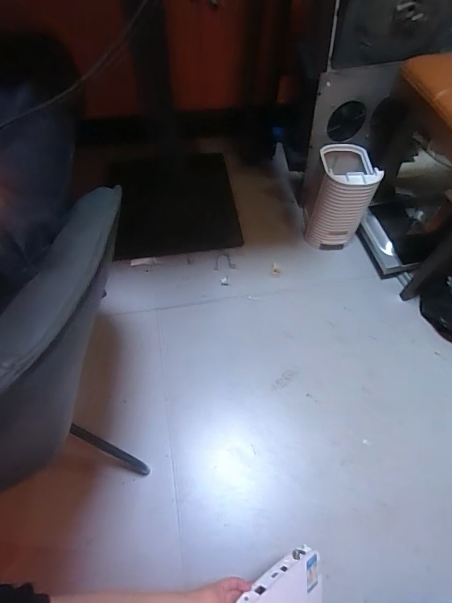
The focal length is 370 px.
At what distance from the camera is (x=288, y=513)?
30.57 inches

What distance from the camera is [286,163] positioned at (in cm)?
128.1

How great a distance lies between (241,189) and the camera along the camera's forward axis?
4.266ft

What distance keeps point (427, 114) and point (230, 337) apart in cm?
72.7

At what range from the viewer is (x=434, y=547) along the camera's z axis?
29.26 inches

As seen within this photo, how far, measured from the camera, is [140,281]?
3.491 ft

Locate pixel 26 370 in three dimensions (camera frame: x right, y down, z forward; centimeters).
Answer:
(-14.7, 5.1, 27.4)

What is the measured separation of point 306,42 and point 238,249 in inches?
23.33

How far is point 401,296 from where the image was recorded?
39.86 inches

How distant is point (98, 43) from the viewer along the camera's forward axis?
683 mm

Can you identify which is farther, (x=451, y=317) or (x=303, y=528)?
(x=451, y=317)

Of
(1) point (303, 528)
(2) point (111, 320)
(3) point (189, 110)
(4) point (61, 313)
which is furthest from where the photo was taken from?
(3) point (189, 110)

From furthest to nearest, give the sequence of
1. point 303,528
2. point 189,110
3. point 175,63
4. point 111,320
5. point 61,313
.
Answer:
point 189,110, point 175,63, point 111,320, point 303,528, point 61,313

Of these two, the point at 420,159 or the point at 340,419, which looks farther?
the point at 420,159

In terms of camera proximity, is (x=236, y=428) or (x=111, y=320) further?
(x=111, y=320)

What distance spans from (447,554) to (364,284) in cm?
63.2

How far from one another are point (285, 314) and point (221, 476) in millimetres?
433

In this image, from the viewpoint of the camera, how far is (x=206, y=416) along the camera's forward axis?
0.886m

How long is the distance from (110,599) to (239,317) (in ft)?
2.323

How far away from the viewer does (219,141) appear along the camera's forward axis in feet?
4.279

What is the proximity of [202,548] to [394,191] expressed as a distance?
1.104 m

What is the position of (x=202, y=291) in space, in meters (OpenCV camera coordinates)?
(-0.066, -0.028, 1.054)

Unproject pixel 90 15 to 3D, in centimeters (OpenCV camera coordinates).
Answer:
(-23.5, -49.6, 64.3)
